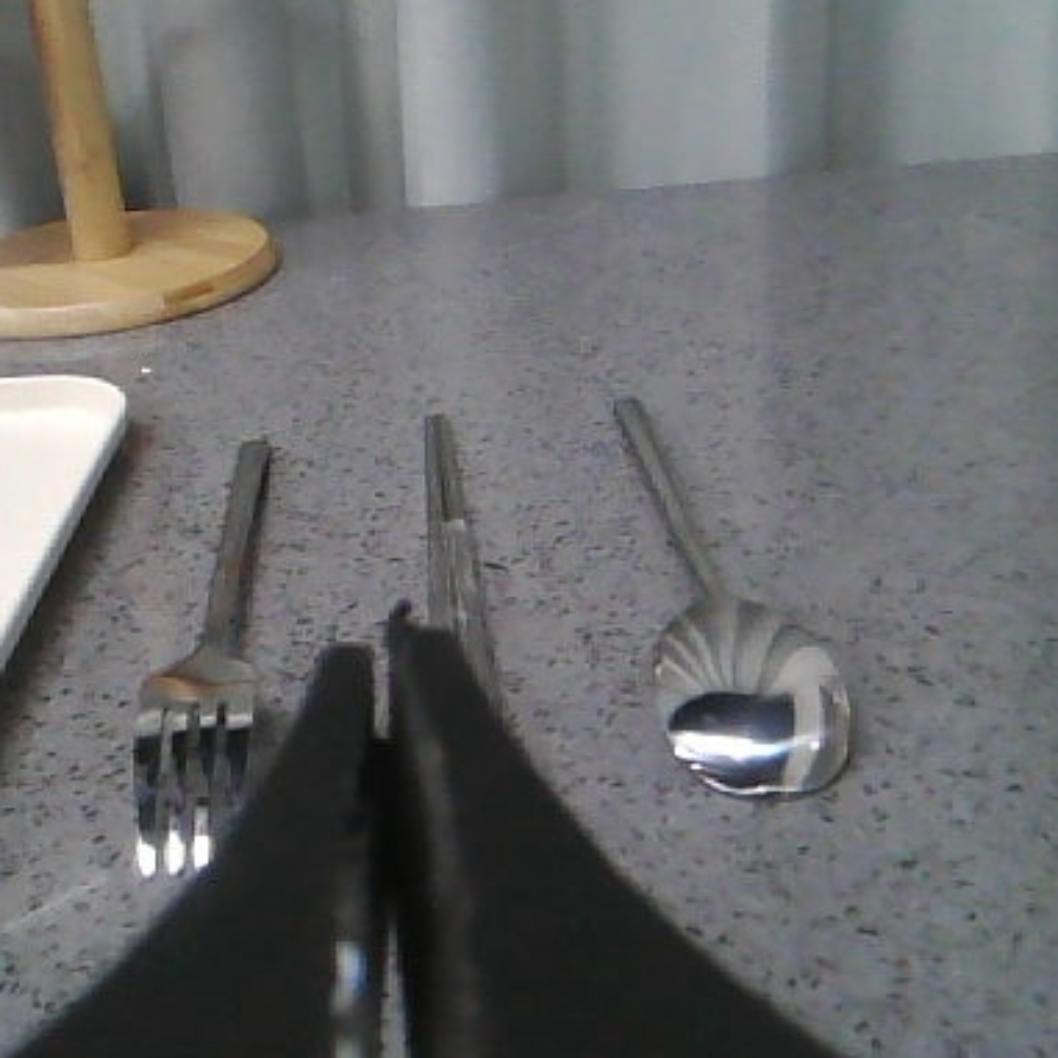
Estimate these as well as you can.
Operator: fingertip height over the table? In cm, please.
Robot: Approx. 10.0 centimetres.
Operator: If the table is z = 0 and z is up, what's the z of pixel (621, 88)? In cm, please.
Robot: Approx. 4.7 centimetres.
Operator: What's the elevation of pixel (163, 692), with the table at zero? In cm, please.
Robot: Approx. 1.6 centimetres.
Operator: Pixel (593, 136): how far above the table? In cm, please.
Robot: Approx. 2.4 centimetres.
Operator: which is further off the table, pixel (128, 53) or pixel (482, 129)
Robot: Pixel (128, 53).
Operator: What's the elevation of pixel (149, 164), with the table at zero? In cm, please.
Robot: Approx. 2.8 centimetres.
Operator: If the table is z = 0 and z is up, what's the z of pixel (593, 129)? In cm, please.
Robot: Approx. 2.7 centimetres.
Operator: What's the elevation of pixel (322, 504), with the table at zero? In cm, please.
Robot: Approx. 0.0 centimetres.
